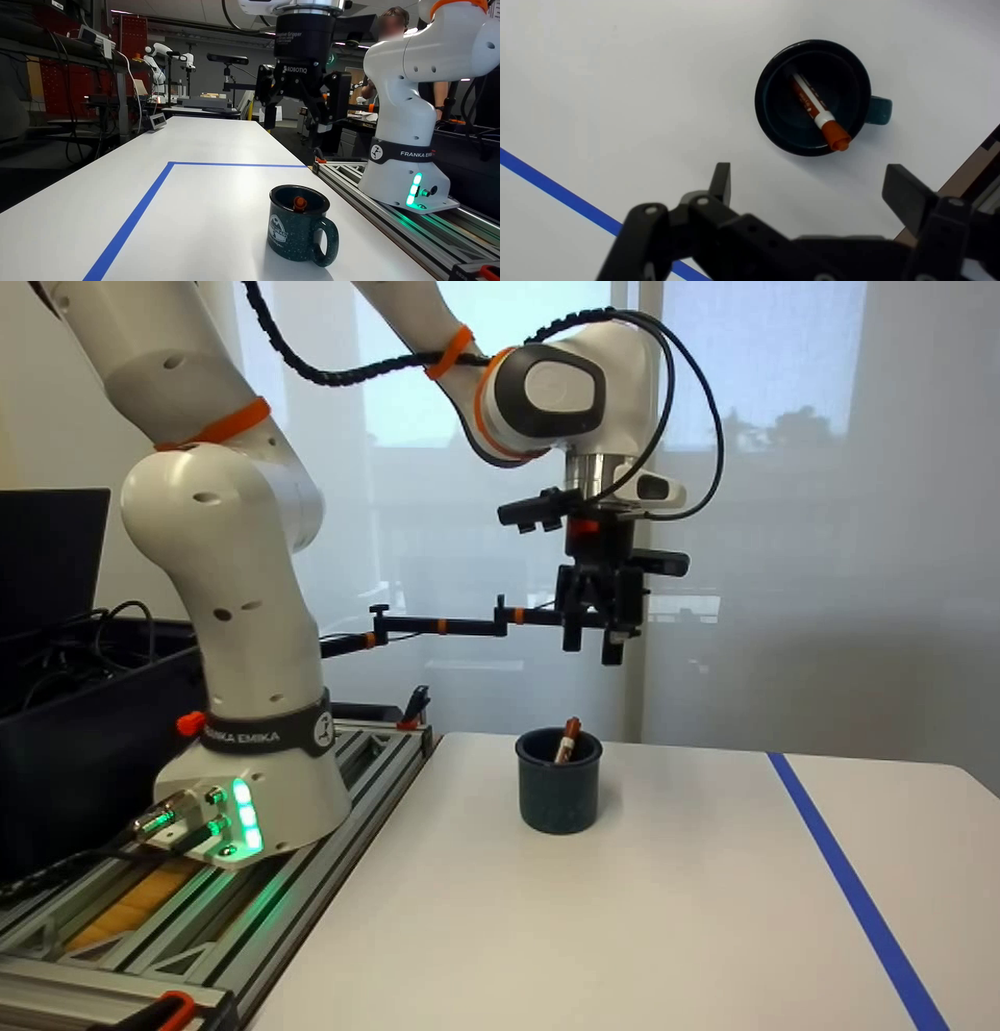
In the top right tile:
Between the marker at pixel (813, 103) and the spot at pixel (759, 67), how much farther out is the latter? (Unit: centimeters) 7.3 cm.
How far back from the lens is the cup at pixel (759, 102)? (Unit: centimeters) 25.5 cm.
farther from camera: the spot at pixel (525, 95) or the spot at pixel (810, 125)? The spot at pixel (525, 95).
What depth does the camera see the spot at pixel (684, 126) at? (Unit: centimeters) 37.1 cm.
